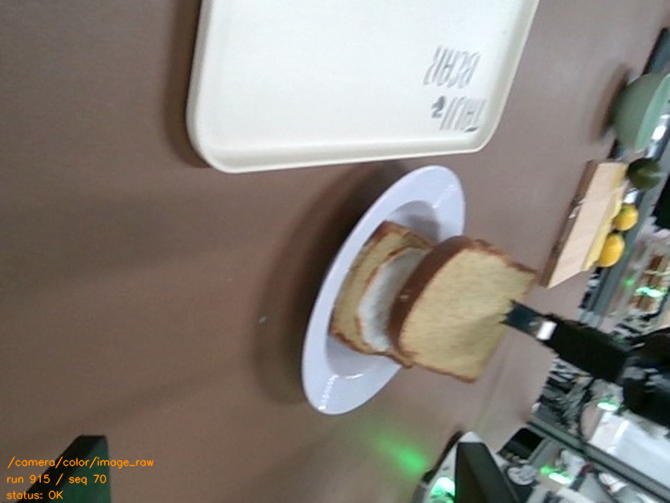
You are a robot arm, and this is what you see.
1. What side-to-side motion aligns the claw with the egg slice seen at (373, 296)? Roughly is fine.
52 mm to the right or so.
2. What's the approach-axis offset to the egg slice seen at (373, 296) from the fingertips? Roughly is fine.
297 mm forward.
